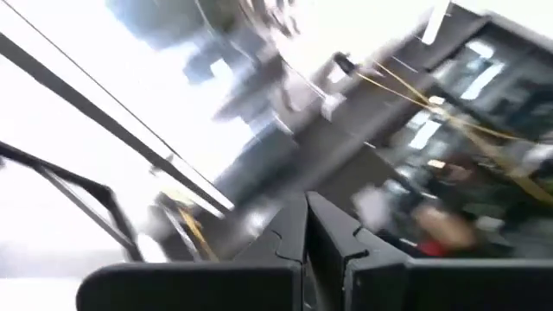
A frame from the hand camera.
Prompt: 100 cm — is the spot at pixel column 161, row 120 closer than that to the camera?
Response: no

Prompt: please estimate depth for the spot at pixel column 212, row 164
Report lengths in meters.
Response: roughly 3.574 m

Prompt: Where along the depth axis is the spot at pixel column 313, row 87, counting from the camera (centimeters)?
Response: roughly 354.6 cm

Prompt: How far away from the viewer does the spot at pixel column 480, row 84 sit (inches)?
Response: roughly 135.3 in

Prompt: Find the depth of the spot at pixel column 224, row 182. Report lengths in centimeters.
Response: roughly 375.4 cm

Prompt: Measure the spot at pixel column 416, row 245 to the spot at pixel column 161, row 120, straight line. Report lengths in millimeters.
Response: roughly 3306 mm

